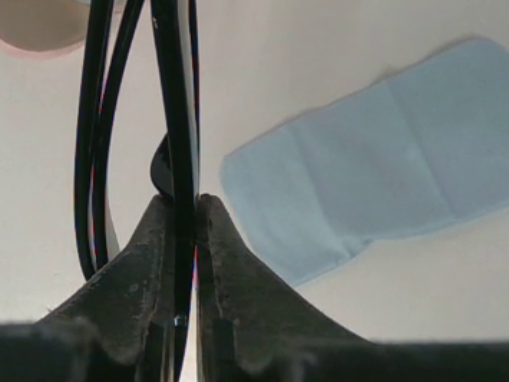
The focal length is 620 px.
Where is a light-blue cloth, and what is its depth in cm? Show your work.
Position in the image: (432, 150)
Edges: (359, 92), (423, 233)
Span in pixels = √((423 - 359)² + (233 - 92)²) = 155 px
Actual span ≈ 6.6 cm
Distance from the camera = focal length × actual span / span in pixels = 620 × 6.6 / 155 = 26.4 cm
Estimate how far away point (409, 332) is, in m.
0.262
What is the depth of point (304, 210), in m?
0.277
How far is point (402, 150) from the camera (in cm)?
26.5
